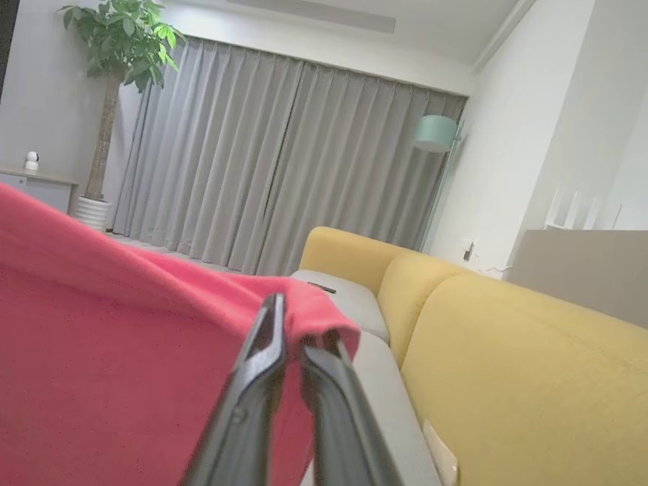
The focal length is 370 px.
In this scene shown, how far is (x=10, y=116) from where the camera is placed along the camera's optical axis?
91.29 inches

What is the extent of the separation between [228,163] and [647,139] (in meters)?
3.071

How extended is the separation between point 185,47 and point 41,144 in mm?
1720

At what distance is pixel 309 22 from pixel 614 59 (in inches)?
104.62

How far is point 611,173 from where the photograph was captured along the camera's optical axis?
1.501 meters

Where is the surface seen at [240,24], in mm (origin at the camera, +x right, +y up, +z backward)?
(-787, 2051, -3534)

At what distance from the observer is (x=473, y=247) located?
203.4cm

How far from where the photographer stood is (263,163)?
3594 mm

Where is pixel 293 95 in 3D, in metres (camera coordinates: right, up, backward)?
(-0.294, 1.383, -3.564)

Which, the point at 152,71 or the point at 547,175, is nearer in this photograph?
the point at 547,175

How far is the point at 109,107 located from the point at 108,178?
749 millimetres

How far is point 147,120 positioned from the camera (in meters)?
3.664

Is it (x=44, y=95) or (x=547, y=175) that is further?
(x=44, y=95)

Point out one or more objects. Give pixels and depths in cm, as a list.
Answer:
- yellow sofa (556, 393): 49.9 cm

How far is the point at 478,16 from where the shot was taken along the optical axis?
2811 mm

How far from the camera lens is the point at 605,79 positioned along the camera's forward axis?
4.927 ft

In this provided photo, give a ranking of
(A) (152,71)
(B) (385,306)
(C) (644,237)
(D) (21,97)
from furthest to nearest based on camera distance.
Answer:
(A) (152,71) > (D) (21,97) > (B) (385,306) > (C) (644,237)

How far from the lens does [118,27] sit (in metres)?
2.645
